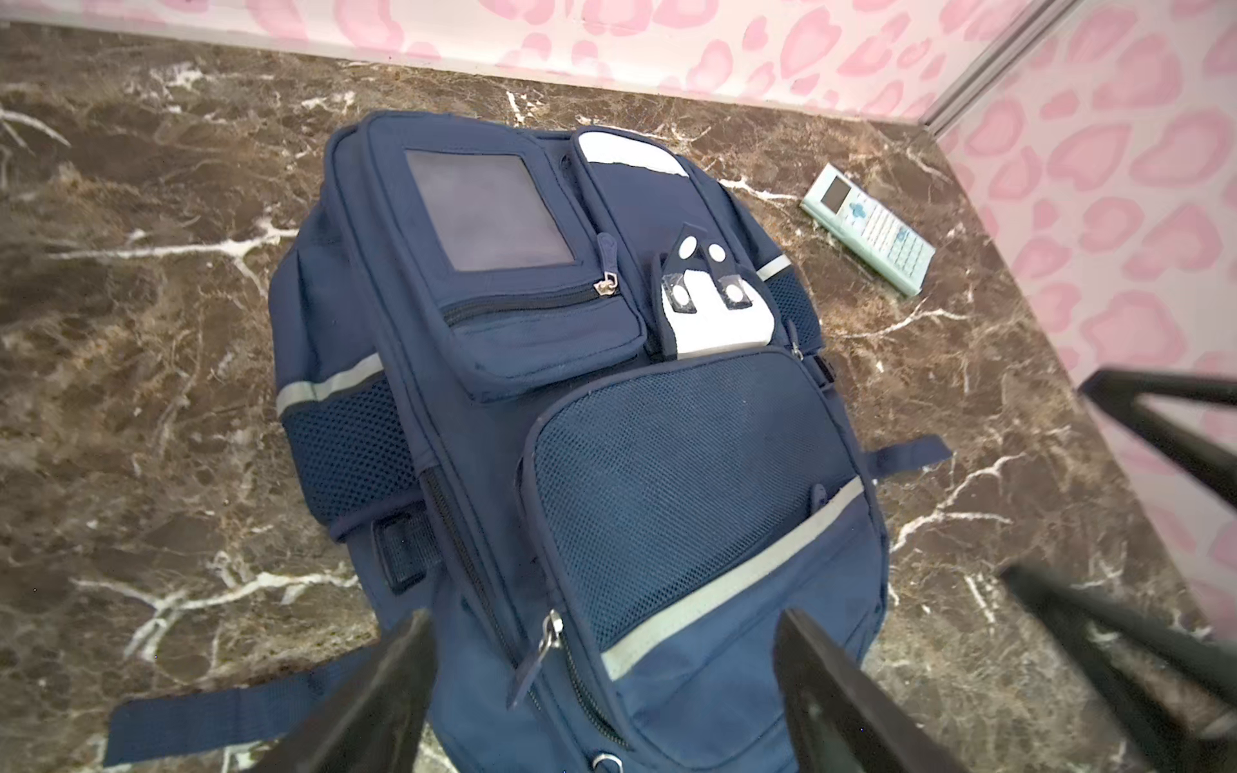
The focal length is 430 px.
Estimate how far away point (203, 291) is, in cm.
29.1
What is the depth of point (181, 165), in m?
0.316
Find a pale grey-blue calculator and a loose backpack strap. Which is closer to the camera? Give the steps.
Pale grey-blue calculator: at (868, 229), depth: about 49.1 cm
Loose backpack strap: at (221, 715), depth: about 22.2 cm
Comparison: 22.2 < 49.1
Closer to the camera: loose backpack strap
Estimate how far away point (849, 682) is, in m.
0.071
